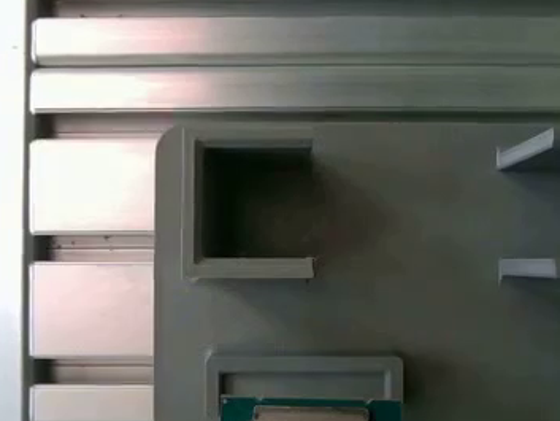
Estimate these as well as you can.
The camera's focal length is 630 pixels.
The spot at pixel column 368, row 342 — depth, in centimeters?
Roughly 19.5 centimeters from the viewpoint.
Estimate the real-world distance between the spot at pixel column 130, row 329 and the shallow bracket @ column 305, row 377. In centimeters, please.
It comes to 5.9 centimeters.
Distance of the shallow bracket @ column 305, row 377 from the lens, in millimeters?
Close to 184 millimeters.
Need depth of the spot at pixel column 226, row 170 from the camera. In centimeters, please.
Approximately 19.3 centimeters.
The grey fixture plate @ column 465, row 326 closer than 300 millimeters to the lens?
Yes.
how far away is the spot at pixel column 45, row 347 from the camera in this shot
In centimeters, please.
It's 20.1 centimeters away.
